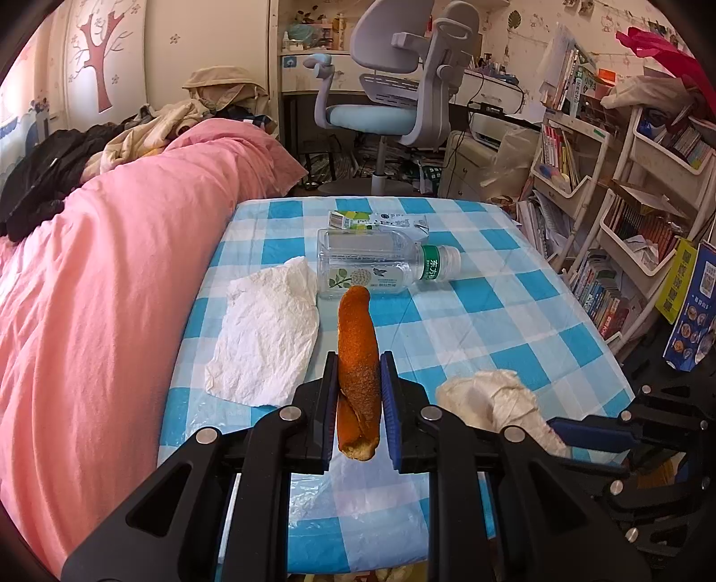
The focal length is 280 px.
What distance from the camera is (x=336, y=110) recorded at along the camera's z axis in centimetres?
70.4

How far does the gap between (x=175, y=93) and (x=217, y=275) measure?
1.16 m

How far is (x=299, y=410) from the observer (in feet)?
0.26

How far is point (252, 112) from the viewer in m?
0.89

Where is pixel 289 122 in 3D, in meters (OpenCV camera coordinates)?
(-0.333, -0.846, 1.167)

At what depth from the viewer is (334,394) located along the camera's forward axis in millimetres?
95

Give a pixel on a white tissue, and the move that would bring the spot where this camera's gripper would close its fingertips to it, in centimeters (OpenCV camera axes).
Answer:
(268, 331), offset (-7.5, -0.1, 9.7)

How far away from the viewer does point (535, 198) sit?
88.4cm

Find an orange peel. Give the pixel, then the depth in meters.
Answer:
[356,353], 0.115 meters

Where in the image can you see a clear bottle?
(380, 264)

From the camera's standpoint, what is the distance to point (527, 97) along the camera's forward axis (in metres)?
0.98

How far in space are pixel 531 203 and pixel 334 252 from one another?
38.99 inches

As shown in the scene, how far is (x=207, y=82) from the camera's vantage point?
711 mm

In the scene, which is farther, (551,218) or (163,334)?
(551,218)

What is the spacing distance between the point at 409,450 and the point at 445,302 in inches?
9.83

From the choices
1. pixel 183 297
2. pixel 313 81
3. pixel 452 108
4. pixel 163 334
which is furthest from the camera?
pixel 452 108

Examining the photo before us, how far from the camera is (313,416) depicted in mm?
80

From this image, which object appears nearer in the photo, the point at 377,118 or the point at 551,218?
the point at 377,118

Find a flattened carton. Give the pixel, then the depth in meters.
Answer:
[380,220], 0.339 meters

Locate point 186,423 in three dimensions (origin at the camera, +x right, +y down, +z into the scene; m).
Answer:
(-0.138, 0.106, 0.174)

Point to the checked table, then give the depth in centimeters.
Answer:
(492, 304), 30.1 centimeters

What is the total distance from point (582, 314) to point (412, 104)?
69.0 centimetres
